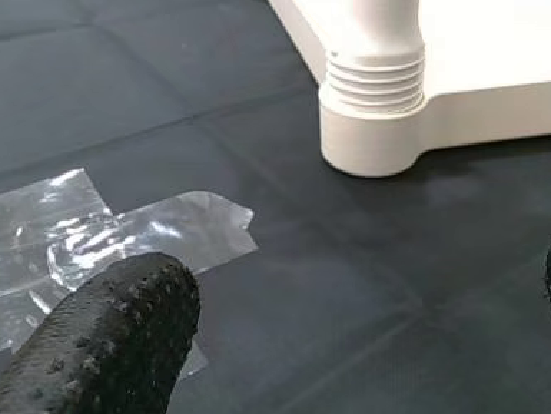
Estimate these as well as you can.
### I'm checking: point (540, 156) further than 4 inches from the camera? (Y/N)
Y

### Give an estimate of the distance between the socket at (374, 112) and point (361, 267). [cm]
around 7.2 centimetres

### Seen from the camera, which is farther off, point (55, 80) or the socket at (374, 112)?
point (55, 80)

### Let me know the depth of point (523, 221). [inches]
around 9.6 inches

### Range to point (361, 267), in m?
around 0.228 metres

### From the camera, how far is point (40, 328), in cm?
around 7.4 centimetres

